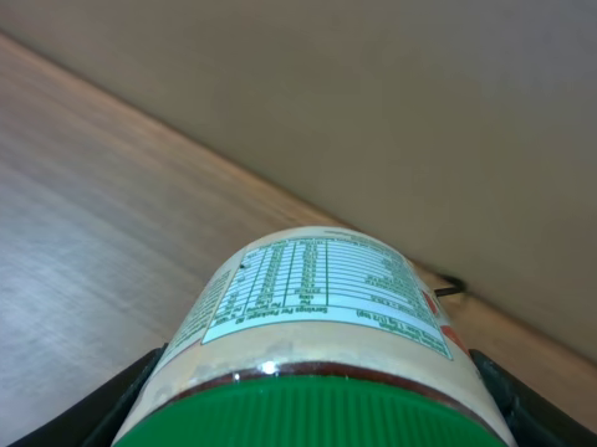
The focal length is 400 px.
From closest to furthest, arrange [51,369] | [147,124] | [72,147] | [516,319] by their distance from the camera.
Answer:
[51,369], [516,319], [72,147], [147,124]

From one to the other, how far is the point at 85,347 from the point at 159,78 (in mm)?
196

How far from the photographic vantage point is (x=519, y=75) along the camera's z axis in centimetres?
17.5

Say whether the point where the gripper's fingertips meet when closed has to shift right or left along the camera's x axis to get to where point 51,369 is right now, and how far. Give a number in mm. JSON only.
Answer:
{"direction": "left", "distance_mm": 147}

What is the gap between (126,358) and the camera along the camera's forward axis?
0.247m

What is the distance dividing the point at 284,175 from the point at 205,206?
0.064 metres

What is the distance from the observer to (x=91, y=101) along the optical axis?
34.6 centimetres

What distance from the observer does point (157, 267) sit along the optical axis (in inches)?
10.98

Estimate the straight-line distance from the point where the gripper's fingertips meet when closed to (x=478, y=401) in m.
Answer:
0.041

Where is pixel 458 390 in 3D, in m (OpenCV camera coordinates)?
(0.025, 0.026, 0.062)

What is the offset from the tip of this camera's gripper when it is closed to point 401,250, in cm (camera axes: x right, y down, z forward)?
(7.6, -1.4, 21.5)

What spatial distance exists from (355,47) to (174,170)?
6.98 inches

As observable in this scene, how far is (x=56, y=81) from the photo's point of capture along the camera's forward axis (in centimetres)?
35.2

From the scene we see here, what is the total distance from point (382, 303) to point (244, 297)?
27 mm

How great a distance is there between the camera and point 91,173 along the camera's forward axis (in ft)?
1.017

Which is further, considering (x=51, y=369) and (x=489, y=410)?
(x=51, y=369)

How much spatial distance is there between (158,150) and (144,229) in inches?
2.84

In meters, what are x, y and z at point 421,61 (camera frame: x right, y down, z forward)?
(0.060, -0.079, 0.194)

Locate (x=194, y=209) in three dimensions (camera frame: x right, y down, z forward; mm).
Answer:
(-77, -11, 306)

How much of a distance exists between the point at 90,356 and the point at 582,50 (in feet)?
0.969

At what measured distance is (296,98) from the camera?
25.4 cm

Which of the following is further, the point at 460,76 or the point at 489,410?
the point at 460,76

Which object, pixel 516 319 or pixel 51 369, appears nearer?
pixel 51 369

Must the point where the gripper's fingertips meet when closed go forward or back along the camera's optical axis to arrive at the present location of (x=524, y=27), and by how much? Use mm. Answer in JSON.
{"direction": "forward", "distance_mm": 66}

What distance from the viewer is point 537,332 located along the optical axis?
29.1 cm

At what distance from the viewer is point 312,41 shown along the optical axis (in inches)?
8.56

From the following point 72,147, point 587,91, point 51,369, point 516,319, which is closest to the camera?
point 587,91
